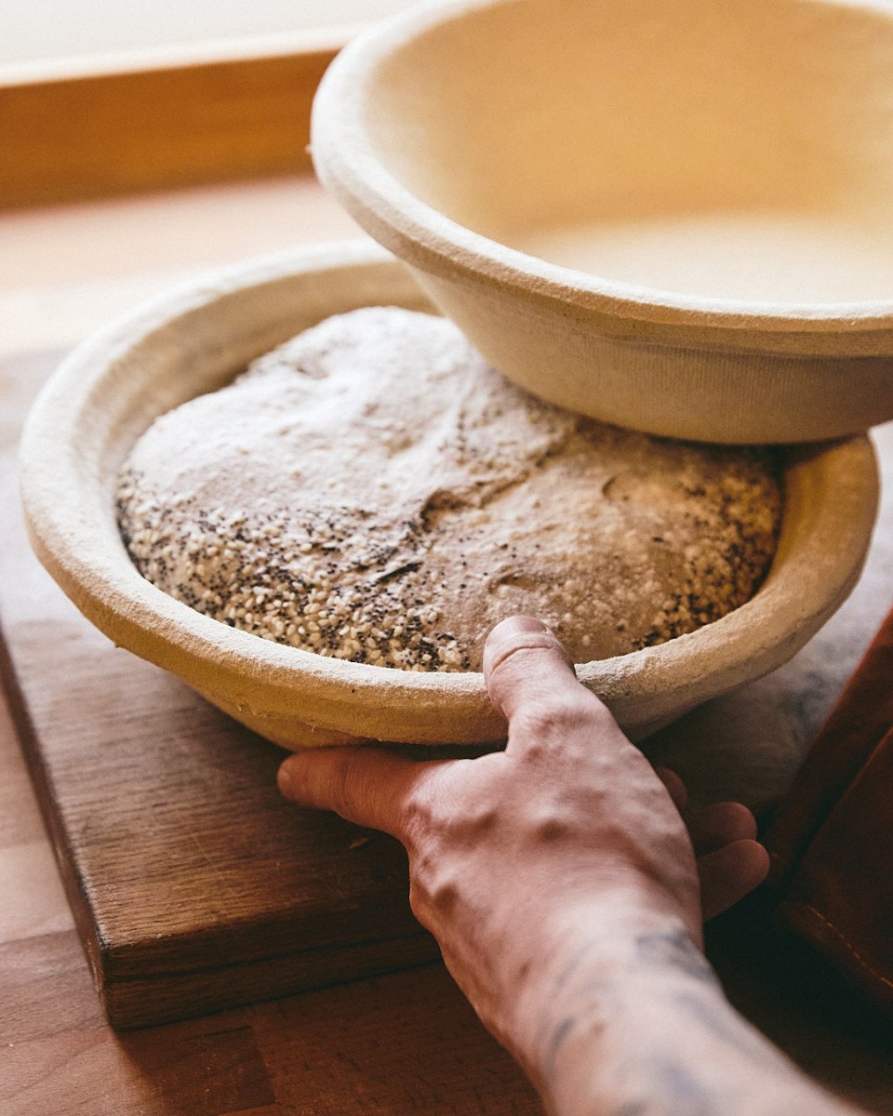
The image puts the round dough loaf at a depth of 50 centimetres.
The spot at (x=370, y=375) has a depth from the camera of 55 centimetres.
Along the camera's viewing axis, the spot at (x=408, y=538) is 49 centimetres out.
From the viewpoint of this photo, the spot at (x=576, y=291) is 44 centimetres away.
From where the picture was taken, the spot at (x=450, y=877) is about 40 centimetres away.
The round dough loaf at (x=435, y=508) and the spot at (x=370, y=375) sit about 6 centimetres from each other.
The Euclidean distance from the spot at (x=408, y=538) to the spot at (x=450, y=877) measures 12 centimetres.
